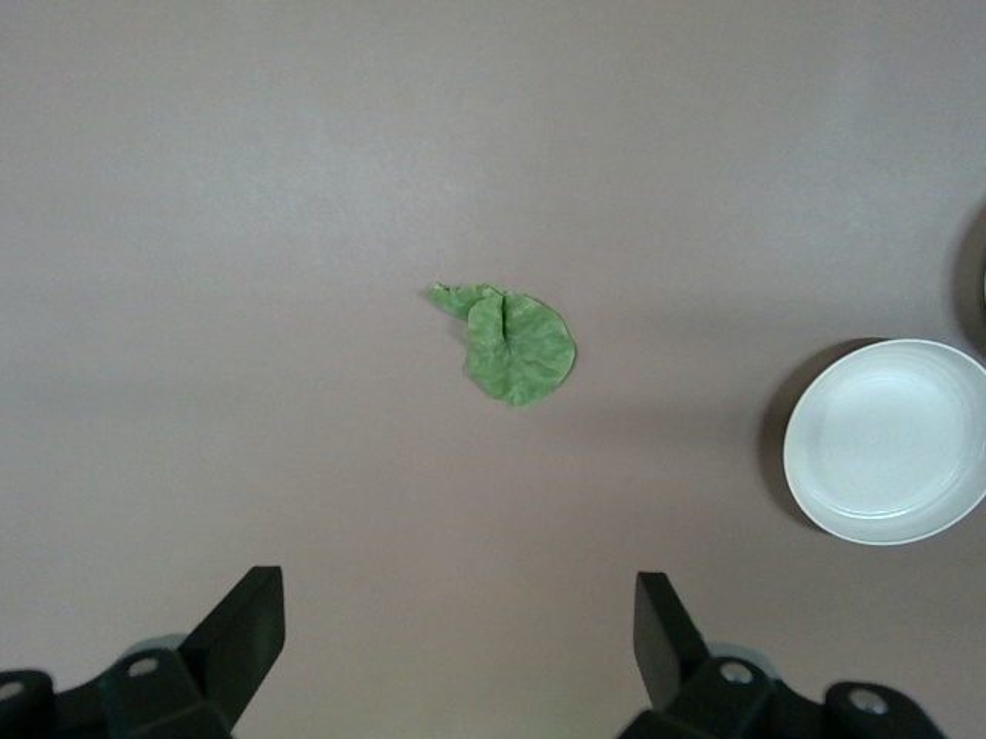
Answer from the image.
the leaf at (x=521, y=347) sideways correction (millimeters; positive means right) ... 32
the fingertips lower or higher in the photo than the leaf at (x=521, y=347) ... lower
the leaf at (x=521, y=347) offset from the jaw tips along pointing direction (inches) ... 15.7
